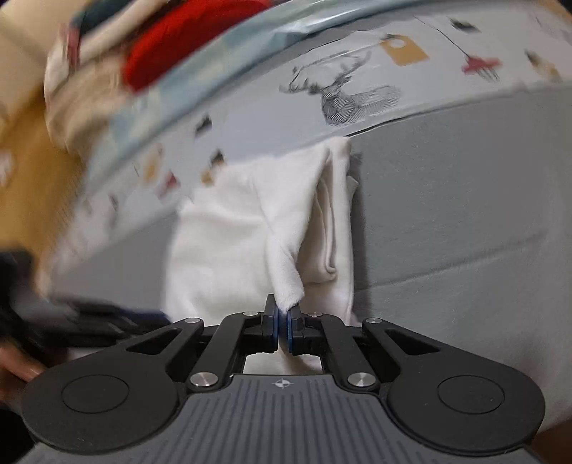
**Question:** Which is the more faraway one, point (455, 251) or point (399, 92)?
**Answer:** Point (399, 92)

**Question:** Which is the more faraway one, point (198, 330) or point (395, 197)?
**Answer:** Point (395, 197)

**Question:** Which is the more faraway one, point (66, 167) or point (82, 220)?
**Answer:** Point (66, 167)

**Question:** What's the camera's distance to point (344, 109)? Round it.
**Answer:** Roughly 36cm

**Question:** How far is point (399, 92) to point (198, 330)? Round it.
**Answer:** Roughly 39cm

